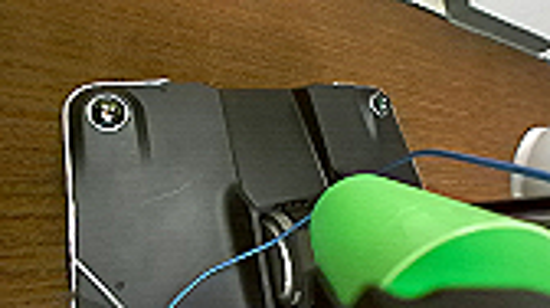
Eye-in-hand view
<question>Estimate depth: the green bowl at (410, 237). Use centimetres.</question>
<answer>12.8 cm</answer>
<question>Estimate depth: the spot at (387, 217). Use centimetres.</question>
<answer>14.2 cm</answer>
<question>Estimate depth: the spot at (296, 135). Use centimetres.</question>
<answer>59.1 cm</answer>
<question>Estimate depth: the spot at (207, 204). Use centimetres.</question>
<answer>43.0 cm</answer>
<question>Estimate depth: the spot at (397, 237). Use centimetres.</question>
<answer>13.2 cm</answer>
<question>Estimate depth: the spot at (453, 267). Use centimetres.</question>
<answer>17.5 cm</answer>
